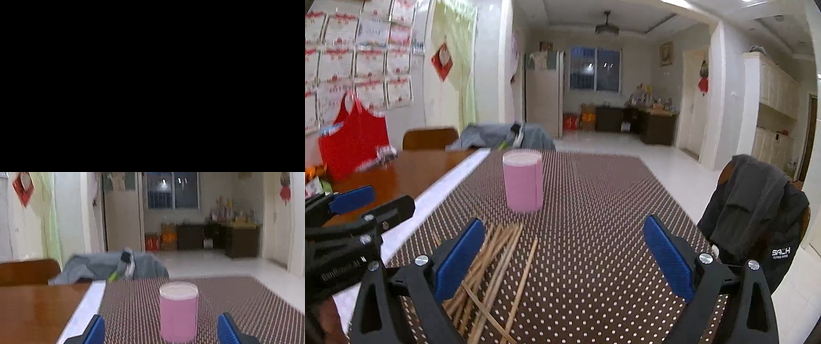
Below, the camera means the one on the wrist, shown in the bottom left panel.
the upright pink cup @ (178,312) width, estimated (millimetres)	79
length (the upright pink cup @ (178,312)) (millimetres)	137
viewer distance to the upright pink cup @ (178,312) (millimetres)	406
